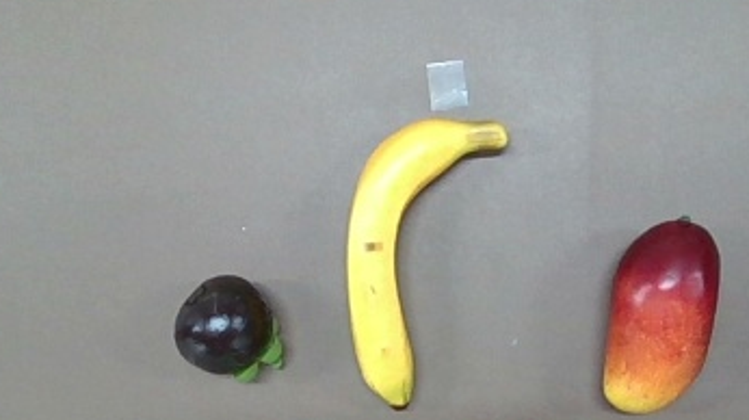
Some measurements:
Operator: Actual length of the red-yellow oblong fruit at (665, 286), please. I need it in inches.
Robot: About 4.5 in.
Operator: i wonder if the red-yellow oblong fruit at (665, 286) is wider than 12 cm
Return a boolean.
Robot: False
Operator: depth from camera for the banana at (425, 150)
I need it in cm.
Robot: About 51.6 cm from the camera.
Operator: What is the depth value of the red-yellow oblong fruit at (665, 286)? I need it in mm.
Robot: 492 mm from the camera.
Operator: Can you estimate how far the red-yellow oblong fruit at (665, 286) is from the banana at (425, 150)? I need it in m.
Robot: That's roughly 0.166 m.
